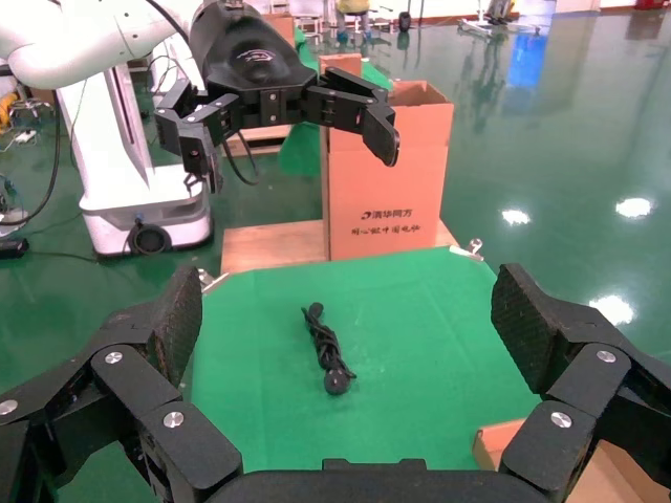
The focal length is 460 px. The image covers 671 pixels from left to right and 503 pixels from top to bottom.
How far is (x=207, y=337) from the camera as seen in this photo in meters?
0.799

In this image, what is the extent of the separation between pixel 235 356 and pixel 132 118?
1674 millimetres

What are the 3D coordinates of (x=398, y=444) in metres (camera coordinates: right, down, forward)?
(0.085, 0.263, 0.619)

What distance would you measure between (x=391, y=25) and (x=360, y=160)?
464.0 cm

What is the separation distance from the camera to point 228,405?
67.6cm

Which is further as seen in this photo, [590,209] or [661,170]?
[661,170]

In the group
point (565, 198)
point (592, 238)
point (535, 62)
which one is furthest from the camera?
point (535, 62)

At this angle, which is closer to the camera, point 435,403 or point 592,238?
point 435,403

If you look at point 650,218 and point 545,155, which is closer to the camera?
point 650,218

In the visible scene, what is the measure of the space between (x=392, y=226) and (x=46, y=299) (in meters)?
1.622

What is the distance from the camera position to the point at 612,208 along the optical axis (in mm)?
2324

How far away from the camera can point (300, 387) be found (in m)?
0.704

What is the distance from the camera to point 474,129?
325.3cm

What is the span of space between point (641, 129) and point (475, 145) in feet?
3.885

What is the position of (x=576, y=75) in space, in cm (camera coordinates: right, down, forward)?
(220.7, -161.4, 426.5)

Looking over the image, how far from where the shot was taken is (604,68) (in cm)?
439.7

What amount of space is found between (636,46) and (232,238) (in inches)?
197.08

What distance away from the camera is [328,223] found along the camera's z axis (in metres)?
1.696

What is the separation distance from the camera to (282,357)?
0.758 meters

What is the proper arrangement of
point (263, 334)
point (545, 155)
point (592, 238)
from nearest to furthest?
1. point (263, 334)
2. point (592, 238)
3. point (545, 155)

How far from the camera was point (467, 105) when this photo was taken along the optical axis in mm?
3681

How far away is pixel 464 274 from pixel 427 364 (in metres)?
0.272

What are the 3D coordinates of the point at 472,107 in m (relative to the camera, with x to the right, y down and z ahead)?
(1.074, -1.136, 3.646)
